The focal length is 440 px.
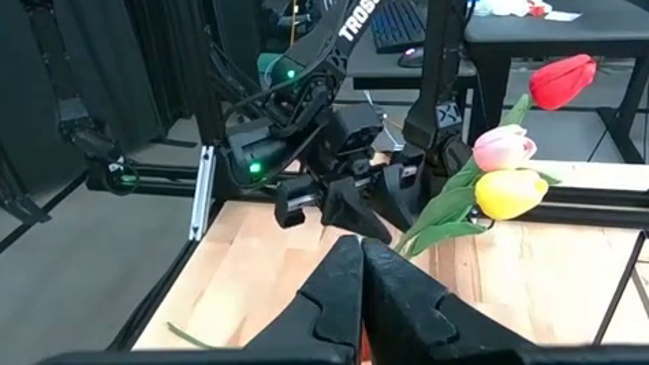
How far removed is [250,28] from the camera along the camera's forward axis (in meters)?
3.10

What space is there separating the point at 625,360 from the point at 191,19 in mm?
654

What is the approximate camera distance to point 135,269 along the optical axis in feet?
6.04

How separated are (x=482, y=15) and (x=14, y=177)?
2.26 metres

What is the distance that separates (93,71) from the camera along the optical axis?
233.4 centimetres

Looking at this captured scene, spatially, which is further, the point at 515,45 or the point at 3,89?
the point at 3,89

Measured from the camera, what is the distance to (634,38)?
0.97 m

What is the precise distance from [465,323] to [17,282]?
2.22 meters

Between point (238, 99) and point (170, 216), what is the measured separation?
63.74 inches

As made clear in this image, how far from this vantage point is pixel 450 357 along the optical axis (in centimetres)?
5.3

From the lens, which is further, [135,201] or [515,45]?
[135,201]

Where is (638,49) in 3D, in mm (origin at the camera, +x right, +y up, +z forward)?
(707, 298, 981)

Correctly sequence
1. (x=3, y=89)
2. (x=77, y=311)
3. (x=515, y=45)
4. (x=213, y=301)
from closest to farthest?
(x=213, y=301)
(x=515, y=45)
(x=77, y=311)
(x=3, y=89)

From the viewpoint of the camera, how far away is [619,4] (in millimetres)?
1164

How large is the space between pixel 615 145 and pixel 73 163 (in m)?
2.97

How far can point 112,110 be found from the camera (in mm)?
2490

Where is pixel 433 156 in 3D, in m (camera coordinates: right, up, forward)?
(0.160, 0.038, 0.647)

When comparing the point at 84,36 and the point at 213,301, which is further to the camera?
the point at 84,36

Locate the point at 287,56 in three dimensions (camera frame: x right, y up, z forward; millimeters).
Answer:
(-43, 146, 510)

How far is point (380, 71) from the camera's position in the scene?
1092 mm

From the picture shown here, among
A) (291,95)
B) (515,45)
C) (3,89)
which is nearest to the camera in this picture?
(291,95)

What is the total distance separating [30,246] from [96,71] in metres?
0.95

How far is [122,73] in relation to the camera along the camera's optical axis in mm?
2468
